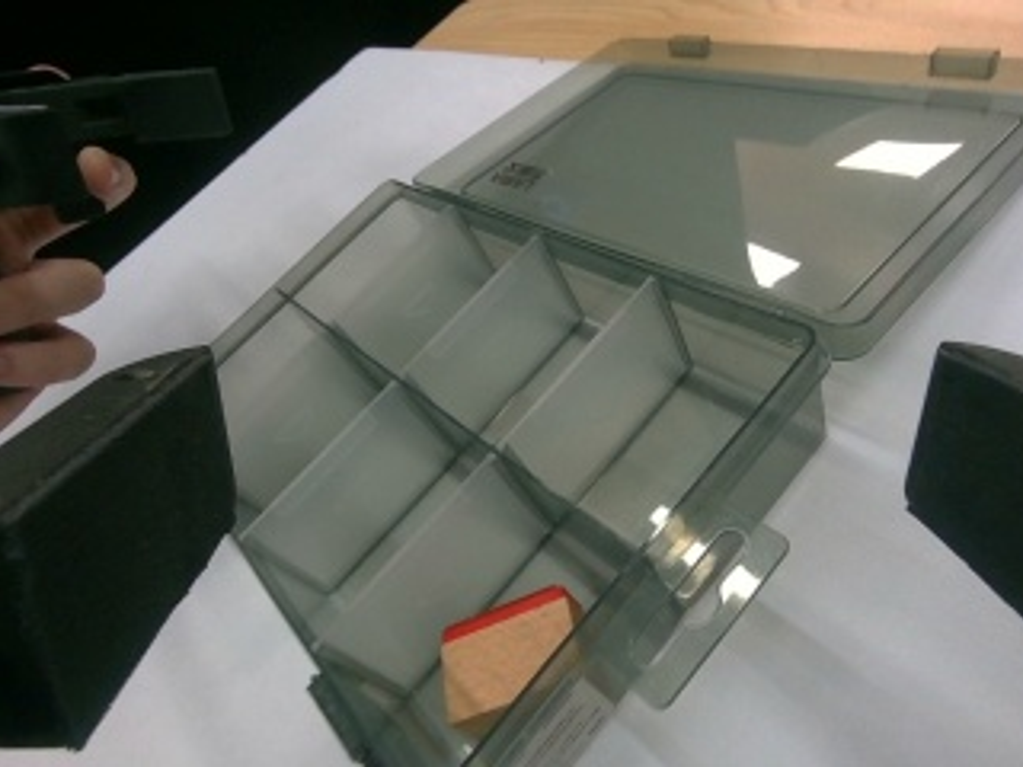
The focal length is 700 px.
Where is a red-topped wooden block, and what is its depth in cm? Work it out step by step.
Pixel: (509, 656)
Endpoints: (444, 708), (548, 587)
Size in pixels = sqrt((548 - 444)^2 + (708 - 587)^2) = 160 px
Physical size: about 3.8 cm
Distance from the camera = focal length * physical size / size in pixels = 700 * 3.8 / 160 = 16.6 cm
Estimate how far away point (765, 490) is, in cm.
17.1
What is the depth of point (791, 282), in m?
0.218
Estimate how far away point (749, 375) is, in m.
0.204
